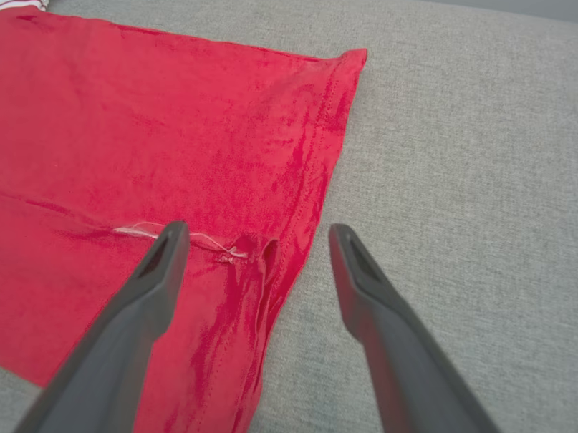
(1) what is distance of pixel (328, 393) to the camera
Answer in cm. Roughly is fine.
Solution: Somewhere near 16cm.
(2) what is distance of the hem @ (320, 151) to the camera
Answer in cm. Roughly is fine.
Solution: Somewhere near 21cm.
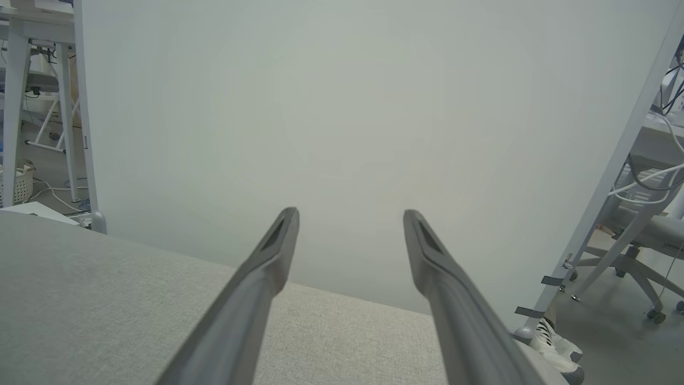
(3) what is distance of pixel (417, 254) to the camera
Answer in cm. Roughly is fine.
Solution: Somewhere near 9cm.
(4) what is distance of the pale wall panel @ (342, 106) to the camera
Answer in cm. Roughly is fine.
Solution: Somewhere near 53cm.
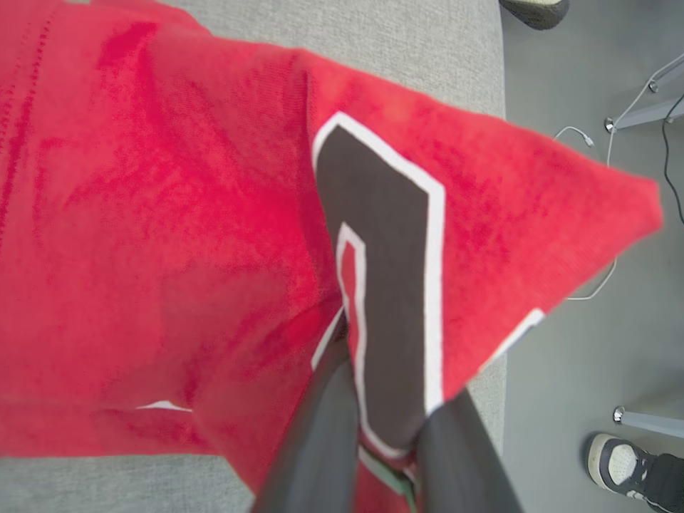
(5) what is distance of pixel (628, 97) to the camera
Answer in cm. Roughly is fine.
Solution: Somewhere near 88cm.
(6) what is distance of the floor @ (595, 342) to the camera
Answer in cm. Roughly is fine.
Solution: Somewhere near 79cm.
